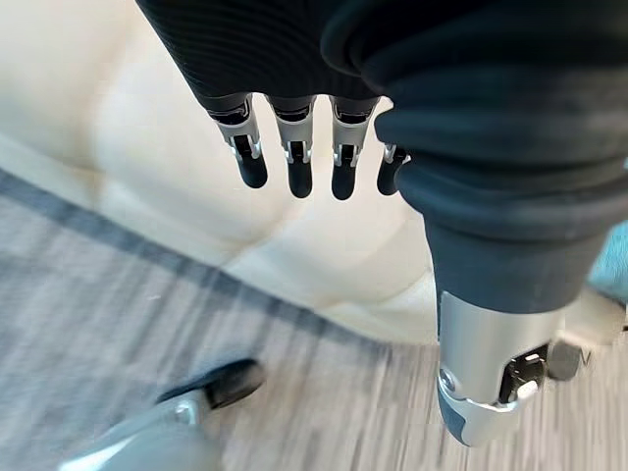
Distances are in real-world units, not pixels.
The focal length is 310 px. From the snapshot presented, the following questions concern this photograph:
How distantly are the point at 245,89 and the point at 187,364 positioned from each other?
0.56 m

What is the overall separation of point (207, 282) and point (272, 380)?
0.24 meters

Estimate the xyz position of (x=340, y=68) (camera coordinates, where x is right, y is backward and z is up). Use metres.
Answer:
(0.004, -0.067, 0.040)

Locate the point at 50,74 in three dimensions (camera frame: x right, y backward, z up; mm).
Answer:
(-214, -241, 142)

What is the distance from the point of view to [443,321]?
6.3 cm

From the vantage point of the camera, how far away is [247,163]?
6.63 inches

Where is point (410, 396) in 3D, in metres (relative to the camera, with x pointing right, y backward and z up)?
(0.241, -0.827, -0.386)

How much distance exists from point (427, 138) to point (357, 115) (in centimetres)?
8.8

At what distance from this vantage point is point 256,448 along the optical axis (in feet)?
1.91

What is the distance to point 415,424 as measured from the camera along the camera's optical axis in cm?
82.0

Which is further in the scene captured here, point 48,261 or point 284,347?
point 284,347

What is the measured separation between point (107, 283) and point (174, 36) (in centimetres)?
55.5

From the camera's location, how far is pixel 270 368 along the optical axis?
629mm

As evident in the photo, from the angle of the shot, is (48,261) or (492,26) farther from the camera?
(48,261)

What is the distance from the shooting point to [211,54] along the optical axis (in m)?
0.08

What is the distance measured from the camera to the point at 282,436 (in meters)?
0.62

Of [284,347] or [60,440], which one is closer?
[60,440]

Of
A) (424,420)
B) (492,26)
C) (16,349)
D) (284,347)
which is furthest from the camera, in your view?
(424,420)

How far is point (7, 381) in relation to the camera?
16.94 inches

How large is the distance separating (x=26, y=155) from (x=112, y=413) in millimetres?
383

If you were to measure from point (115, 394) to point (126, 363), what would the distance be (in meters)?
0.05

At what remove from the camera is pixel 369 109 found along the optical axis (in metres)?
0.13

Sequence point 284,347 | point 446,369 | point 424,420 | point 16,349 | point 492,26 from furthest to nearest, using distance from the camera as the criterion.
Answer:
point 424,420 → point 284,347 → point 16,349 → point 446,369 → point 492,26
